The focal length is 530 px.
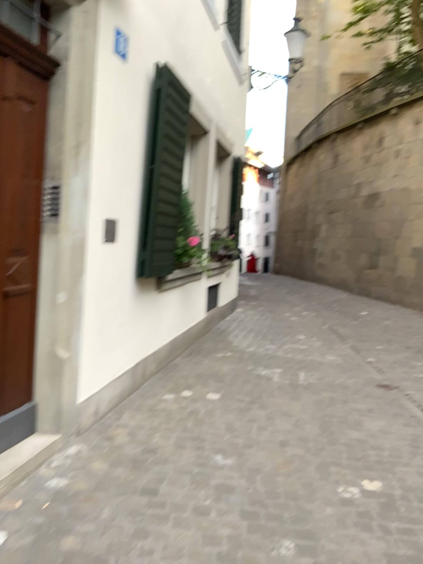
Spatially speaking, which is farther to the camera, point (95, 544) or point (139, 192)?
point (139, 192)

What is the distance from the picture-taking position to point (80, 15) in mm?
2743

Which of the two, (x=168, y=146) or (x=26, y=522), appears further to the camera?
(x=168, y=146)

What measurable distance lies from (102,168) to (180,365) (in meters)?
2.16

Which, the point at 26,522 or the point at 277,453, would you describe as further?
the point at 277,453

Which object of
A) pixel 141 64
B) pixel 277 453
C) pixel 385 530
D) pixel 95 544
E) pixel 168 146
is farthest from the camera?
pixel 168 146

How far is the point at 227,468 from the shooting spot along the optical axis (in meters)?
2.84

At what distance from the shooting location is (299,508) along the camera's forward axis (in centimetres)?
251

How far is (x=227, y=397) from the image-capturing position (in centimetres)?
396

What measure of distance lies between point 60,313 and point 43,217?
0.54m

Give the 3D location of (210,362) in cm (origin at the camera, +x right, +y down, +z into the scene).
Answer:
(-1, 73, 484)

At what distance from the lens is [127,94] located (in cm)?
334

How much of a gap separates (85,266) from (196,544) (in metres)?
1.54

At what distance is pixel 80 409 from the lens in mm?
3091

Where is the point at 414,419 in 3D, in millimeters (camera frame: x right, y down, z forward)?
(1384, 933, 3653)

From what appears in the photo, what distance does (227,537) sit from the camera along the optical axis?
2.18 meters

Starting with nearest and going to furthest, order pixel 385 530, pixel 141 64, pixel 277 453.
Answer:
pixel 385 530, pixel 277 453, pixel 141 64

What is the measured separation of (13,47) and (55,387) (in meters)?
1.72

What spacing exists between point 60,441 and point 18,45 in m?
1.91

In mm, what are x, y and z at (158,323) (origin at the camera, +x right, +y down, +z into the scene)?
(-414, 326, 4174)

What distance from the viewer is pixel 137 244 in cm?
362

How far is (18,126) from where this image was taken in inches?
97.5

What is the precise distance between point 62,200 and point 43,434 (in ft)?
4.07
